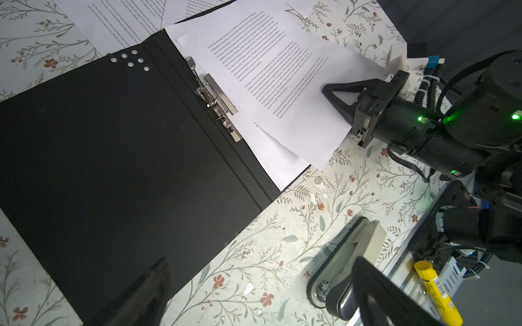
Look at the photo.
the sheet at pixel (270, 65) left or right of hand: Right.
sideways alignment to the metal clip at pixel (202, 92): Left by 8.8 centimeters.
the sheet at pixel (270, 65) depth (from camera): 33.3 centimeters.
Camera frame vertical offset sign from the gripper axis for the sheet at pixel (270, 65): Up.
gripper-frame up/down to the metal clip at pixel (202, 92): Up by 5.2 centimeters.
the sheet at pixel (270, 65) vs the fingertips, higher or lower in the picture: Higher.
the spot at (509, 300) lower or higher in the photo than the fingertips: Lower.
